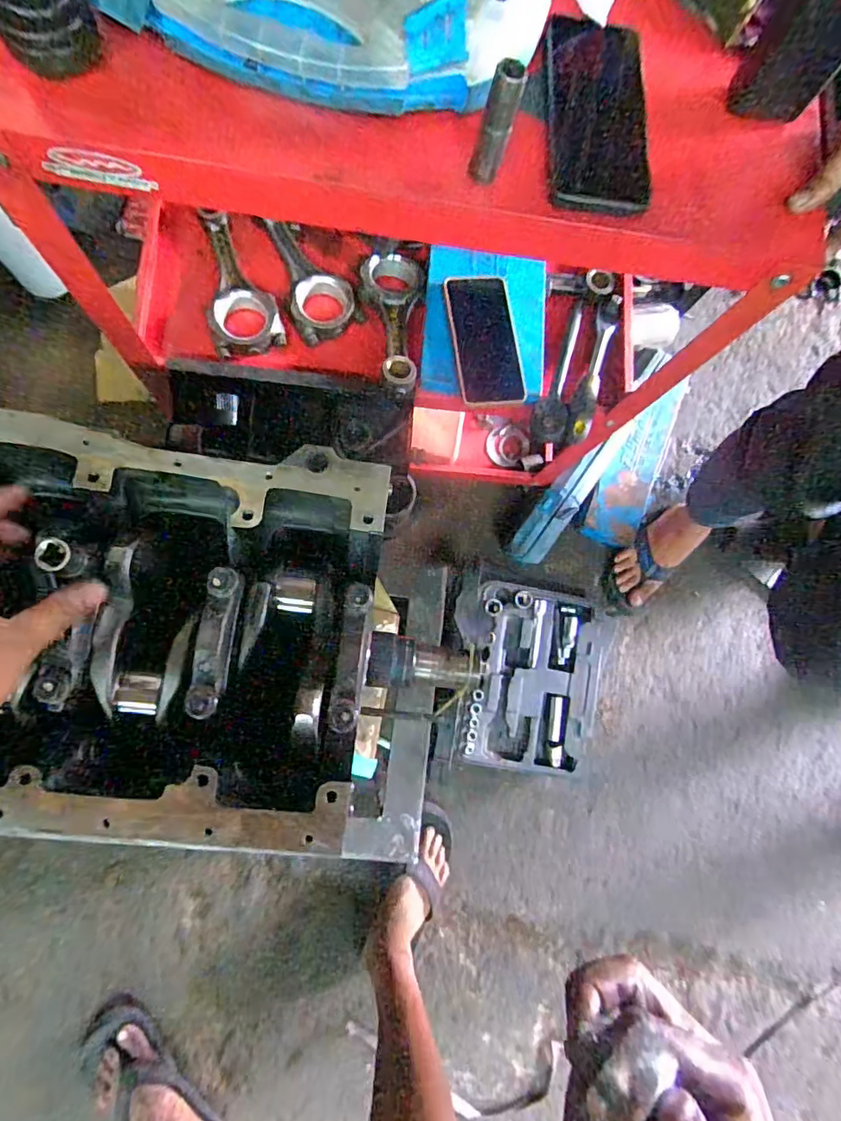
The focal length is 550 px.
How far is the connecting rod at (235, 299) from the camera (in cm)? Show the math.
Endpoints: (207, 211), (255, 355)
True span ≈ 19.0 cm
Span in the image = √((255 - 207)² + (355 - 211)²) = 152 px
Distance from the camera = focal length · true span / span in the image = 550 · 19.0 / 152 = 68.8 cm
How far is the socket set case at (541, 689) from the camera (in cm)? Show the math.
Endpoints: (528, 585), (529, 772)
True span ≈ 34.6 cm
Span in the image = √((529 - 528)² + (772 - 585)²) = 187 px
Distance from the camera = focal length · true span / span in the image = 550 · 34.6 / 187 = 101.8 cm
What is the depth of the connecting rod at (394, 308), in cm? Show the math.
Endpoints: (394, 248), (394, 393)
True span ≈ 18.0 cm
Span in the image = 393 - 248 = 145 px
Distance from the camera = focal length · true span / span in the image = 550 · 18.0 / 145 = 68.3 cm
